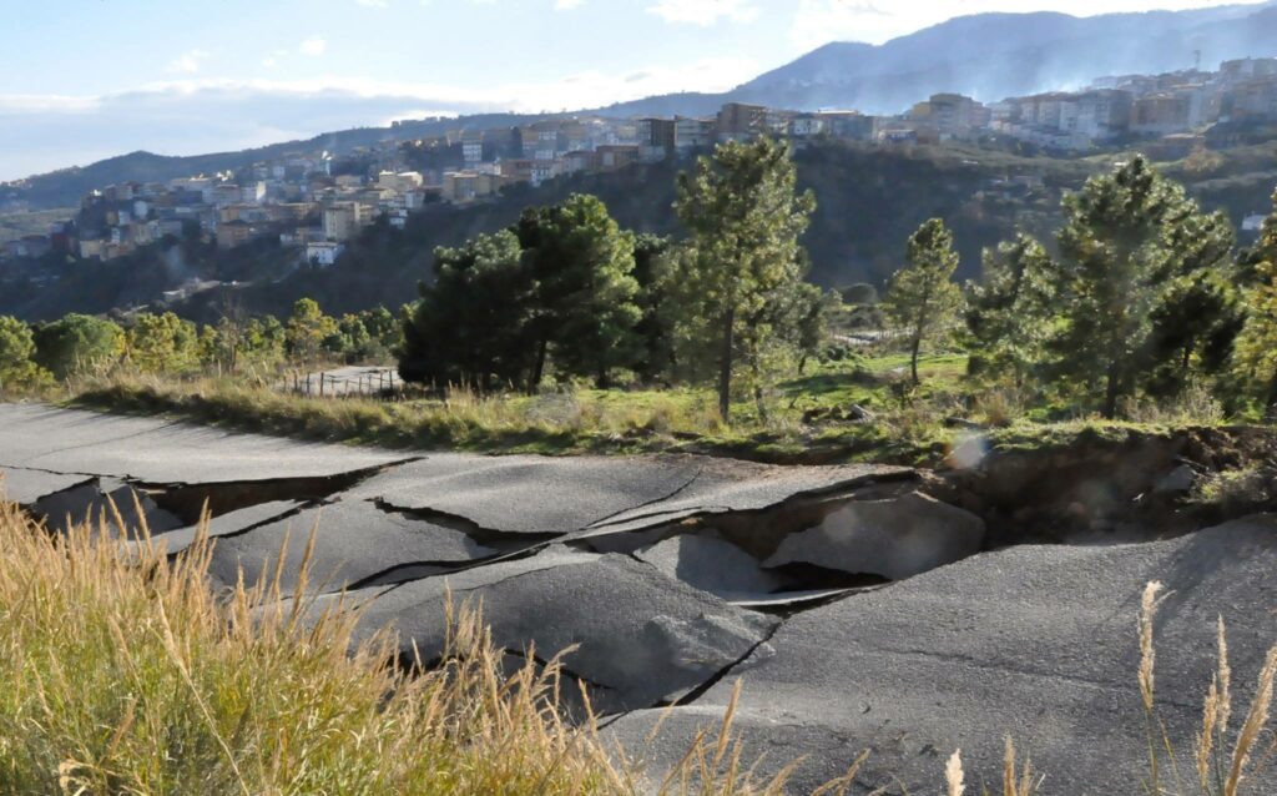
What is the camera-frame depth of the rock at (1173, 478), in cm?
556.6
